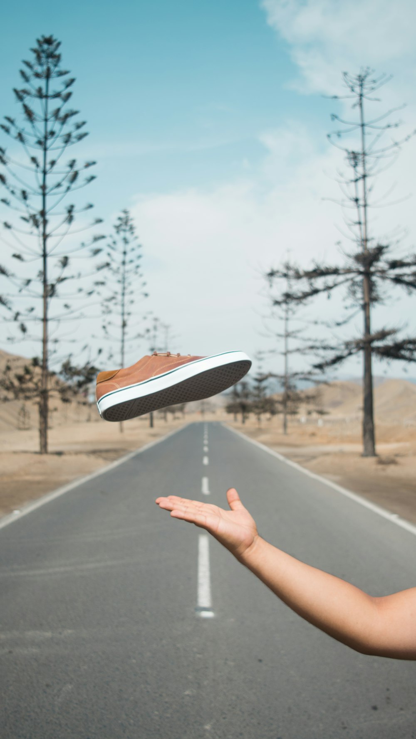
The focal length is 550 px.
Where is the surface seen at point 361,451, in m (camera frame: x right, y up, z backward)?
(6.25, -3.33, -22.27)

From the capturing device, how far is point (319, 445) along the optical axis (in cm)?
2800

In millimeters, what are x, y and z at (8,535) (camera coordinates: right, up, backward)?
(-2820, -2343, -7715)

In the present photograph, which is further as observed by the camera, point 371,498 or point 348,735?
point 371,498

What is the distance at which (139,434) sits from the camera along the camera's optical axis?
40.2 m

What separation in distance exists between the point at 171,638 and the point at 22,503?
22.8 feet

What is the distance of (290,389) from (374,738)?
122ft

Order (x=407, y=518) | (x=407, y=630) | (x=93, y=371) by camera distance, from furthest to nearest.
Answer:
1. (x=93, y=371)
2. (x=407, y=518)
3. (x=407, y=630)

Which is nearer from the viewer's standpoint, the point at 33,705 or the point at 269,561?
the point at 269,561

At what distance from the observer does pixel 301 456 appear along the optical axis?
70.4 feet

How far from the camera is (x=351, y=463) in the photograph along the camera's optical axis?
58.5 feet

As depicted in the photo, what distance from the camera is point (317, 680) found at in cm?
363

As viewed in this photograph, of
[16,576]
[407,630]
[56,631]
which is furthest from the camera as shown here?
[16,576]

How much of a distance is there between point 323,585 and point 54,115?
21.9 m

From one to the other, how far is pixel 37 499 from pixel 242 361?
1028cm

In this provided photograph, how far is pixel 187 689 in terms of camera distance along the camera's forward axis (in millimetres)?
3492

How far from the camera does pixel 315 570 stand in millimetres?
1374

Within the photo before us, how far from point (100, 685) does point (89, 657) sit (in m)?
0.44

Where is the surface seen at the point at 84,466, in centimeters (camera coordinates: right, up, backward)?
(-402, -315, -1775)

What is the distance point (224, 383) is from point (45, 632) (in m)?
3.64

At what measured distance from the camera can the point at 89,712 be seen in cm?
320

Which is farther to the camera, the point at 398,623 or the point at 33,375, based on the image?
the point at 33,375

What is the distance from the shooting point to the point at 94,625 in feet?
15.0
